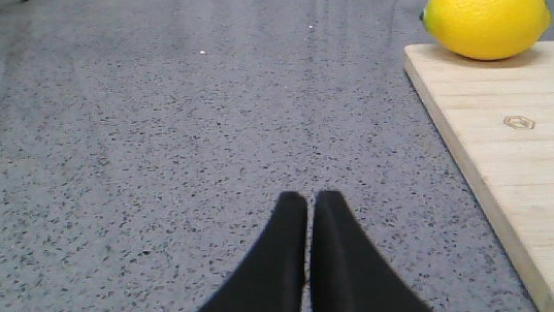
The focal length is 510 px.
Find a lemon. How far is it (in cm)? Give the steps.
Location: (488, 16)
Endpoints: (421, 15), (550, 15)
Size in pixels = 550 - 421 = 129 px
True size ≈ 8.9 cm
Depth = focal length * true size / size in pixels = 510 * 8.9 / 129 = 35.2 cm
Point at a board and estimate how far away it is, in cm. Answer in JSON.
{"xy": [539, 126], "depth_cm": 28.9}
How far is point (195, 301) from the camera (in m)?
0.20
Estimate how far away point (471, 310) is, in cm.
19.6
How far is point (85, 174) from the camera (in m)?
0.29
